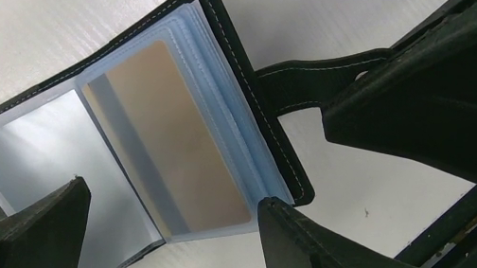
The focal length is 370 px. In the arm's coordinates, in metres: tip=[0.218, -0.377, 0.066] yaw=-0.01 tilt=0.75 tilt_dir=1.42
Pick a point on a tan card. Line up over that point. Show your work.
Tan card: at (176, 140)
Spot straight below the gripper: (166, 190)
Error right in the picture ≈ 0.004 m
Error up in the picture ≈ 0.024 m
Picture right, in the arm's axes = (cos(yaw), sin(yaw)) = (cos(-0.01), sin(-0.01)) = (1.000, -0.010)
Picture up, in the arm's axes = (-sin(yaw), cos(yaw)) = (0.010, 1.000)
Move = error right · picture right + error up · picture up = 0.004 · (1.000, -0.010) + 0.024 · (0.010, 1.000) = (0.004, 0.024) m
Target = tip + move = (0.218, -0.377) + (0.004, 0.024) = (0.222, -0.353) m
Length of the move = √(0.004² + 0.024²) = 0.024 m
Lined up before moving (within 0.02 m)? 0.024 ≥ 0.02, so no
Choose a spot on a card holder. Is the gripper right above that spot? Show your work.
Card holder: at (34, 140)
Spot straight below the gripper: (166, 190)
Error right in the picture ≈ -0.065 m
Error up in the picture ≈ 0.022 m
Picture right, in the arm's axes = (cos(yaw), sin(yaw)) = (cos(-0.01), sin(-0.01)) = (1.000, -0.010)
Picture up, in the arm's axes = (-sin(yaw), cos(yaw)) = (0.010, 1.000)
Move = error right · picture right + error up · picture up = -0.065 · (1.000, -0.010) + 0.022 · (0.010, 1.000) = (-0.065, 0.023) m
Target = tip + move = (0.218, -0.377) + (-0.065, 0.023) = (0.153, -0.354) m
Length of the move = √((-0.065)² + 0.023²) = 0.069 m
Lined up (within 0.02 m)? 0.069 ≥ 0.02, so no
